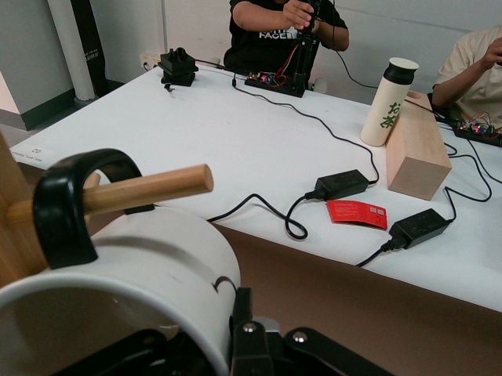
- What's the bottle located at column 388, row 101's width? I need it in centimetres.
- about 6.8 cm
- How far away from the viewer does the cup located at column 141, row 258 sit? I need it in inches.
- about 4.2 in
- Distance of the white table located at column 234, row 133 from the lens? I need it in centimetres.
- about 76.9 cm
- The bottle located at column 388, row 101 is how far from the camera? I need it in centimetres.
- about 73.3 cm
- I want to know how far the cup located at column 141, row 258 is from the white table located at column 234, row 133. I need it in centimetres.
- about 68.3 cm
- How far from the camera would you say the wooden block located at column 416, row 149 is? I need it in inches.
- about 25.3 in
